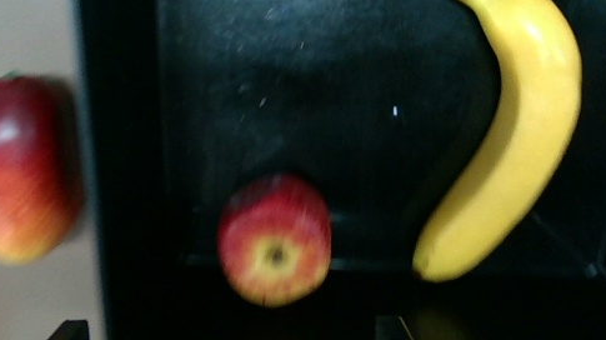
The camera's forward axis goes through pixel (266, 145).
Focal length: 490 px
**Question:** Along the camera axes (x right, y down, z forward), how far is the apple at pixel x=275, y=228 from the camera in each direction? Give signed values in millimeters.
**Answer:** (5, 45, 265)

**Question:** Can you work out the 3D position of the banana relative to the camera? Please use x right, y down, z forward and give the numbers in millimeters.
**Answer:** (132, 25, 276)

